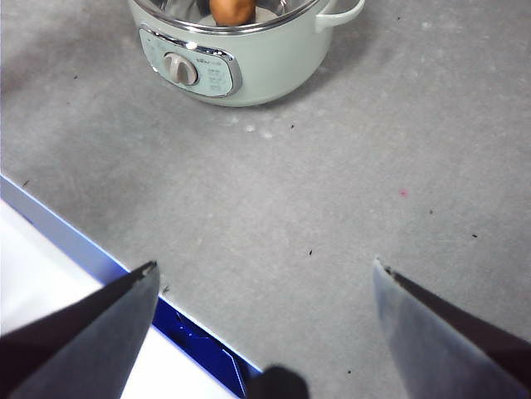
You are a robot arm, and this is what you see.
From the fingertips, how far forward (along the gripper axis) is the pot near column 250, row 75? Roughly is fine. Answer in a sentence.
The axial distance from the jaws to the pot near column 250, row 75 is 13 inches.
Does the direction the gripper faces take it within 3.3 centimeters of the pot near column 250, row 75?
No.
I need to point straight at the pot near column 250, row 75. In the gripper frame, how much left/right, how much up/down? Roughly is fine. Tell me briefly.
You'd move 1 inch left and 2 inches up.
